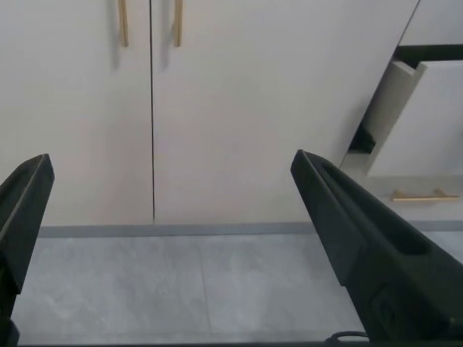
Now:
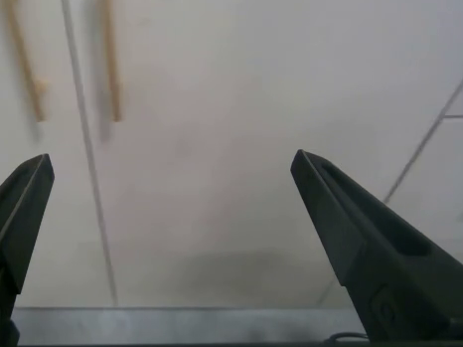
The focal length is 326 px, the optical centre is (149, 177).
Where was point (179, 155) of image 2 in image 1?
[213, 78]
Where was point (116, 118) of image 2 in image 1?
[177, 45]
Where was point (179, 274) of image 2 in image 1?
[204, 188]
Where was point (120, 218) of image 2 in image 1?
[167, 132]
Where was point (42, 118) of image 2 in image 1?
[126, 44]
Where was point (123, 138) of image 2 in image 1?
[177, 64]
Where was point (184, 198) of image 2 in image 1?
[213, 114]
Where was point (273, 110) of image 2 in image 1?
[277, 43]
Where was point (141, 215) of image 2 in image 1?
[182, 129]
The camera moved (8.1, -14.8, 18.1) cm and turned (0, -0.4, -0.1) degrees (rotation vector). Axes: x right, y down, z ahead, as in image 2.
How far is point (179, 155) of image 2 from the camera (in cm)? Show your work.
Same point in image 1: (213, 78)
Lens distortion: small
With the camera's turn undone = (213, 78) rotated by (0, 0.4, 0.1) degrees = (216, 78)
Parallax in y = 78 - 155 = -77 px
Pixels from centre = 78 - 177 = -99 px
Depth = (focal length * move down - pixels from centre * move ahead) / parallax = (326 * (-14.8) - (-99) * 18.1) / (-77) = (-4824.8 - (-1791.9)) / (-77) = -3032.9 / (-77) = 39.4 cm
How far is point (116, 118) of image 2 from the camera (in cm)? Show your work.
Same point in image 1: (177, 45)
Lens distortion: small
With the camera's turn undone = (177, 45) rotated by (0, 0.4, 0.1) degrees = (180, 45)
Parallax in y = 45 - 118 = -73 px
Pixels from centre = 45 - 177 = -132 px
Depth = (focal length * move down - pixels from centre * move ahead) / parallax = (326 * (-14.8) - (-132) * 18.1) / (-73) = (-4824.8 - (-2389.2)) / (-73) = -2435.6 / (-73) = 33.4 cm
